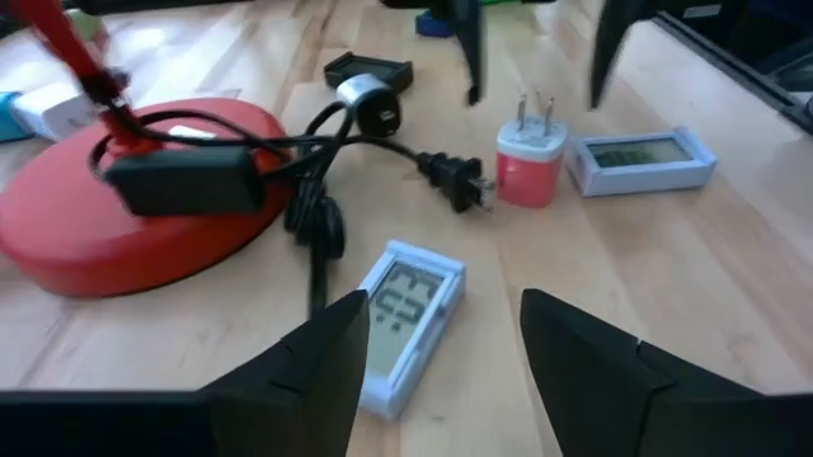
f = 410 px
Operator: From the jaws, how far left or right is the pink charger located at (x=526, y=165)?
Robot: right: 42 mm
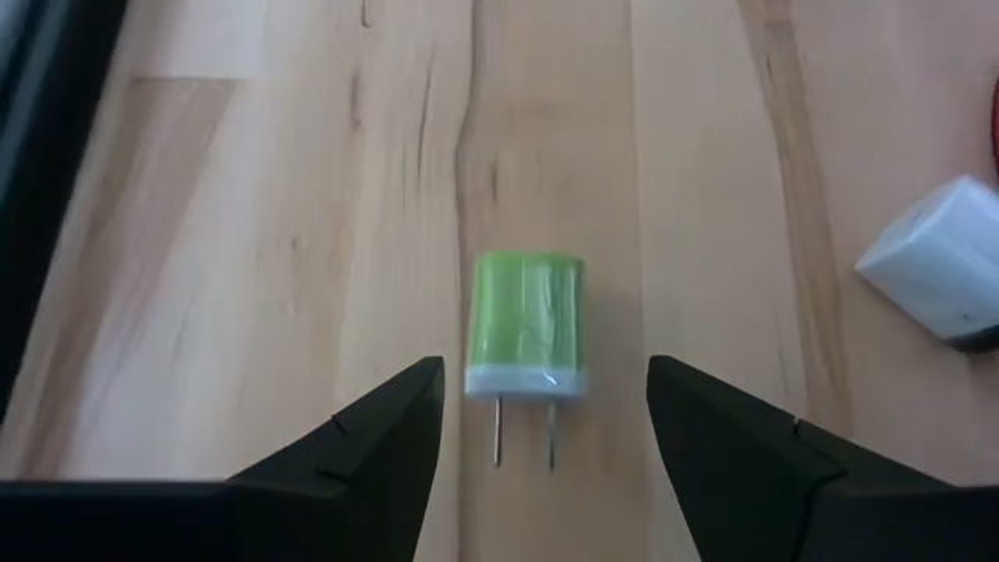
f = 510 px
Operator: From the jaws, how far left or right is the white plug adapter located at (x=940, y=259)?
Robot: right: 92 mm
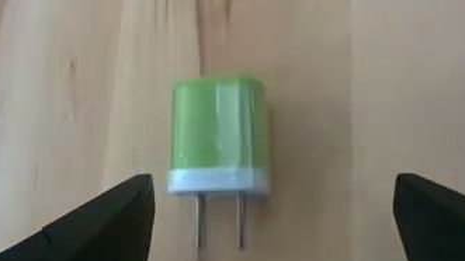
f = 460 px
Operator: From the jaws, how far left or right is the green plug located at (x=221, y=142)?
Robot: left: 15 mm
